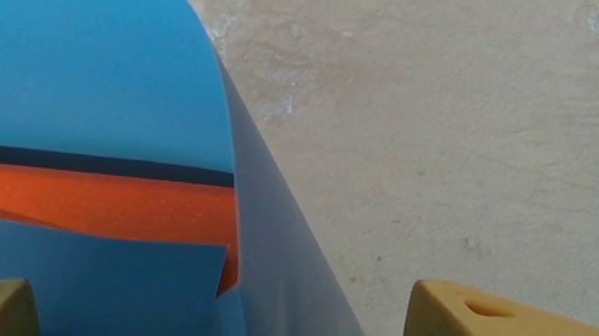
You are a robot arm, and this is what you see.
up/down move to align with the box near (x=51, y=192) (tool frame)	Up by 0.7 cm
the box near (x=51, y=192) along-axis distance ahead of gripper	2.2 cm
the box near (x=51, y=192) offset left or right of the jaws	Left by 3.4 cm
